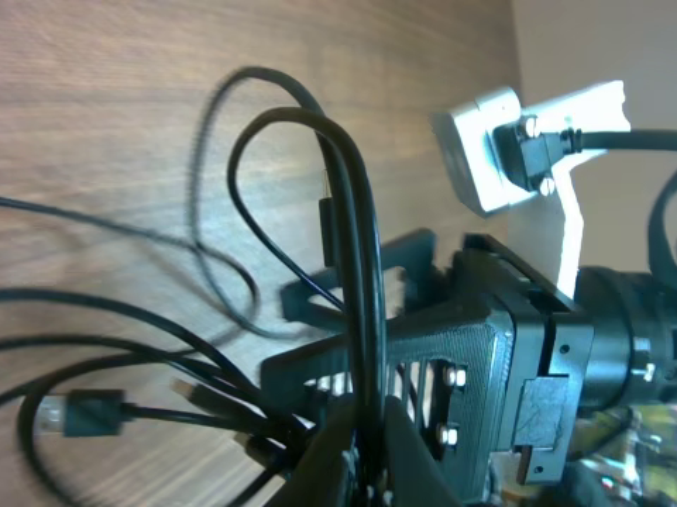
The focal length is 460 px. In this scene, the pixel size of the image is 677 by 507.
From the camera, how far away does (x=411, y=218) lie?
1.532ft

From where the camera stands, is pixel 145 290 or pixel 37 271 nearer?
pixel 37 271

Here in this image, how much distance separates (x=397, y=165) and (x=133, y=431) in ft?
1.045

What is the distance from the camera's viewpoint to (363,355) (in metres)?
0.084

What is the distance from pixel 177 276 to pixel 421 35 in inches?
15.38

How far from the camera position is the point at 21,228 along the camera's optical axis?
20.8cm

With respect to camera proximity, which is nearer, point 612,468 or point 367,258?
point 367,258

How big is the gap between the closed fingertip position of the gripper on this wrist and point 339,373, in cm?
5.4

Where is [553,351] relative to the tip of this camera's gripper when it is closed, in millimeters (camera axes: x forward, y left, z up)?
(40, -60, 4)

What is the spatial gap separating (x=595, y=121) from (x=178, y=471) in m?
0.265

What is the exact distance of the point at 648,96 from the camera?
0.684 m

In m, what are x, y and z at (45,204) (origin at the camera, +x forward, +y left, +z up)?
(0.215, 0.131, 0.022)

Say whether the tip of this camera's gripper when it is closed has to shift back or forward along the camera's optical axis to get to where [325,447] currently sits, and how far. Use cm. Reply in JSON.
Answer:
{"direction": "back", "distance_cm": 2.6}

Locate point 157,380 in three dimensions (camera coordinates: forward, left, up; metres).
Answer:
(0.253, 0.097, -0.069)

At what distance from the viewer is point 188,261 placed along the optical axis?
270 mm

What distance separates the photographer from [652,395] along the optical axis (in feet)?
0.546

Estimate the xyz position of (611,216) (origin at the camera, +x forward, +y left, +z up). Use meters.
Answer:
(0.745, -0.467, 0.064)

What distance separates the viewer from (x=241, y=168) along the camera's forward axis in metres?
0.302

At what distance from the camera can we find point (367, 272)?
8.3cm

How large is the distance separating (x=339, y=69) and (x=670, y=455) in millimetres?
2358

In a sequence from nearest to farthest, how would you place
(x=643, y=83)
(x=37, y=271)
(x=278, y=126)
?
(x=37, y=271)
(x=278, y=126)
(x=643, y=83)

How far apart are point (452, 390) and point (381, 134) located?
331mm

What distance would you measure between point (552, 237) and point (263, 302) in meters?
0.203

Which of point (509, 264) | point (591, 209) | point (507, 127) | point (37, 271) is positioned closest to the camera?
point (507, 127)

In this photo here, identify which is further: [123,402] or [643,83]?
[643,83]

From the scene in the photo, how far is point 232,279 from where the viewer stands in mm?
292

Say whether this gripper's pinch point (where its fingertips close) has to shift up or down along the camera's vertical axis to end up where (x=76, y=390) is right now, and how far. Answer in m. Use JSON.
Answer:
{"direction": "down", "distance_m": 0.030}
